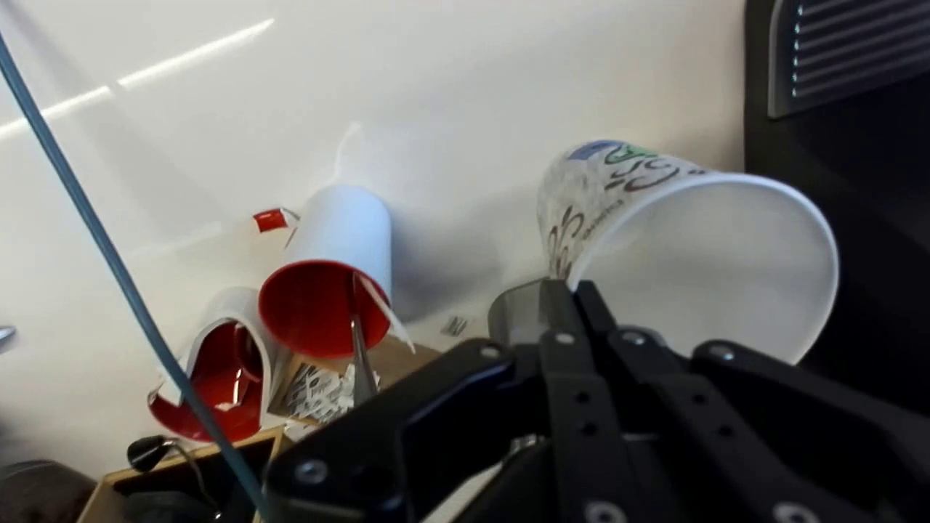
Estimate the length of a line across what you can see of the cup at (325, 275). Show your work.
True span ≈ 13.3 cm
Opposite edges: (325, 188), (325, 357)
Apparent span = 357 - 188 = 169 px
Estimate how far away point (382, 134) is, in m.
0.41
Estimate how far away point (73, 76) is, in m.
0.37
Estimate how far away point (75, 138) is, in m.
0.40
